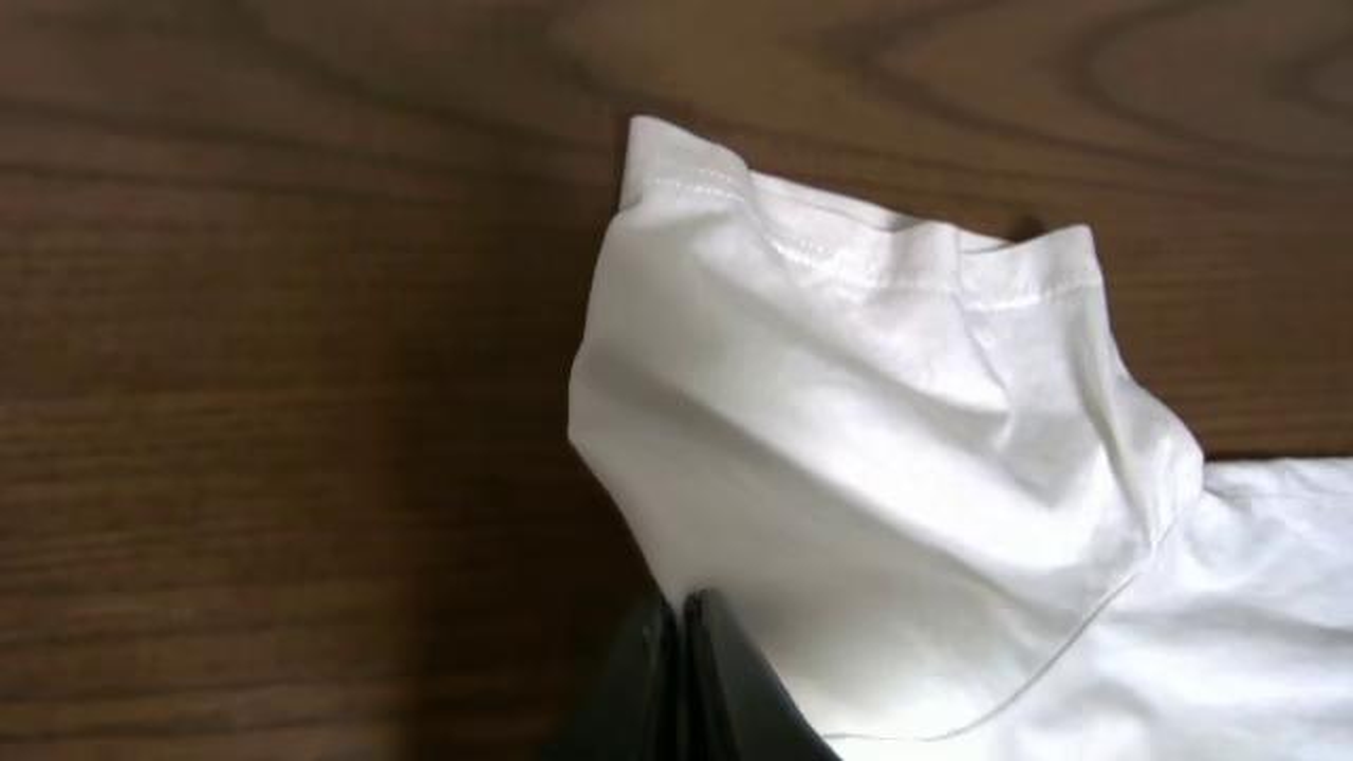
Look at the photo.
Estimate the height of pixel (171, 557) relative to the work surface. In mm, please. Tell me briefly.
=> It's 0 mm up.
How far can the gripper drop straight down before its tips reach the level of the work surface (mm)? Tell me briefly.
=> The drop is 83 mm.
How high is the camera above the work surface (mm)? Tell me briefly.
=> It's 181 mm up.
